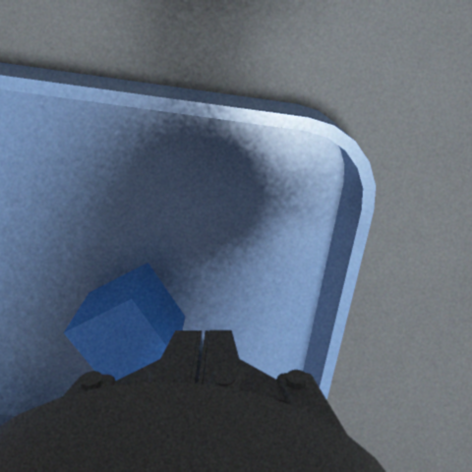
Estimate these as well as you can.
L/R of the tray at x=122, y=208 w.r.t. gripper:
left
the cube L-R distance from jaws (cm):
left: 4.3
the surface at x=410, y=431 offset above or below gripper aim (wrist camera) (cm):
down: 14.6
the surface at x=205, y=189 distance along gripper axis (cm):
11.5
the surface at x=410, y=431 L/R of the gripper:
right
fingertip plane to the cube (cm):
7.9
